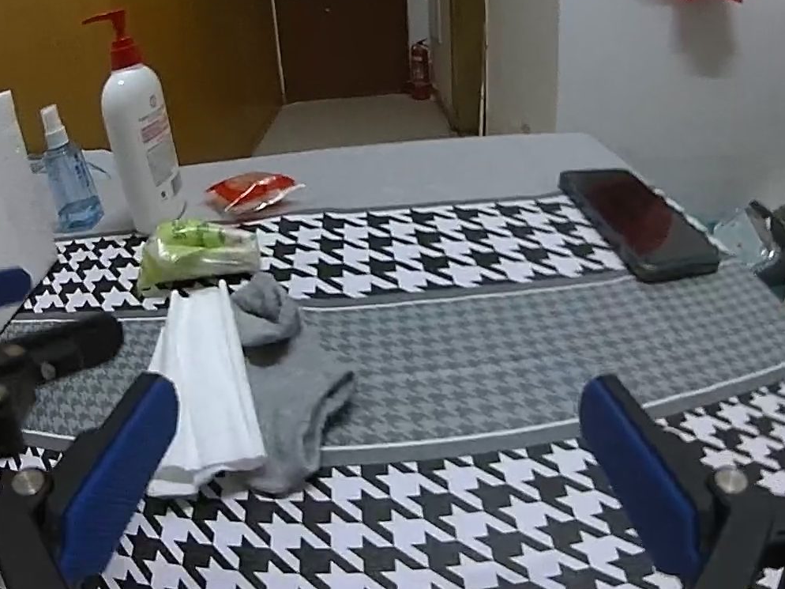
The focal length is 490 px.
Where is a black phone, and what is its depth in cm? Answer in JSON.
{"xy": [655, 239], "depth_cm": 31.3}
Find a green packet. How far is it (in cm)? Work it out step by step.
Location: (185, 251)
Endpoints: (188, 220), (200, 278)
Apparent span = sqrt((200 - 188)**2 + (278 - 220)**2) = 59 px
True span ~ 4.1 cm
Depth = focal length * true span / apparent span = 490 * 4.1 / 59 = 34.1 cm
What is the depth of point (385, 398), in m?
0.232
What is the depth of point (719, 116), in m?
1.274
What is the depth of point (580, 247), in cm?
33.5
